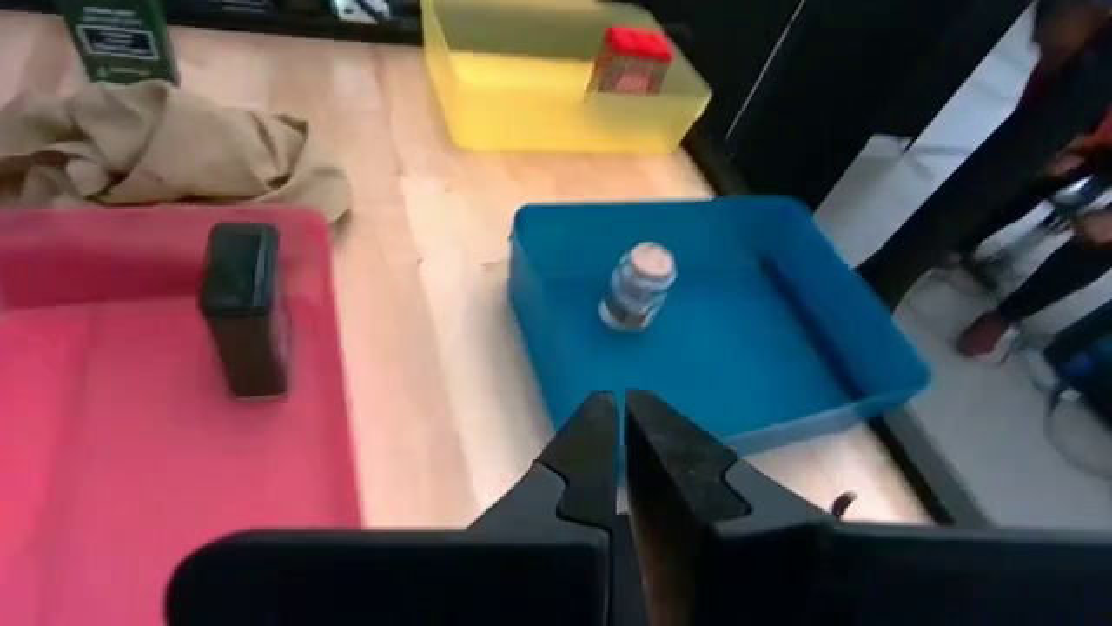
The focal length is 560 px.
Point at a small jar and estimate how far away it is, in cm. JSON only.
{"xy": [643, 277], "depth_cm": 37.3}
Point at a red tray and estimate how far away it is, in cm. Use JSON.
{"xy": [152, 463], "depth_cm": 27.9}
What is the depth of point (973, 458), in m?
1.56
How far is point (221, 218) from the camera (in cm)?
30.8
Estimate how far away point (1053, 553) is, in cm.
3.4
